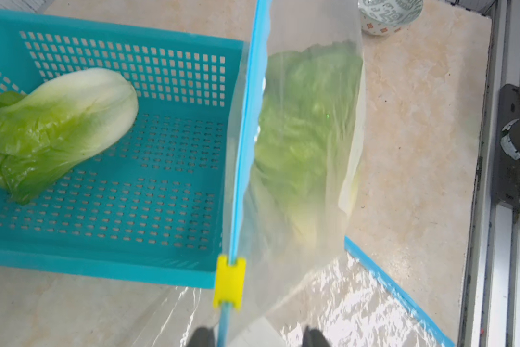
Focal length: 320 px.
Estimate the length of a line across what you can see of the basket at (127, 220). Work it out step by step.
True size ≈ 25.0 cm
Opposite edges: (31, 268), (59, 17)
Size in pixels = √((59 - 31)² + (268 - 17)²) = 253 px
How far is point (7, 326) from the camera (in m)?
0.338
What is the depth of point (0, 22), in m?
0.357
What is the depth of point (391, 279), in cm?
38.4
